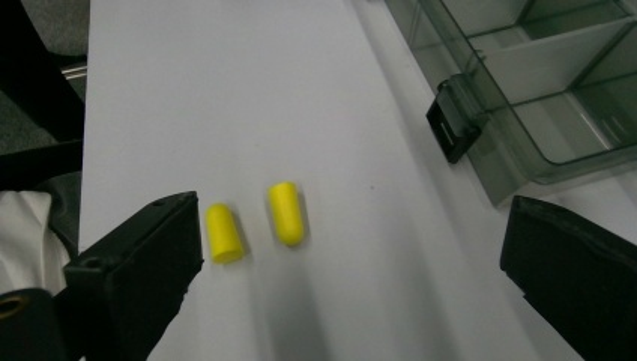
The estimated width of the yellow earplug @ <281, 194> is 12 mm.
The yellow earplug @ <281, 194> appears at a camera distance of 135 mm.
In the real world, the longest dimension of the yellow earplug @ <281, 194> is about 25 mm.
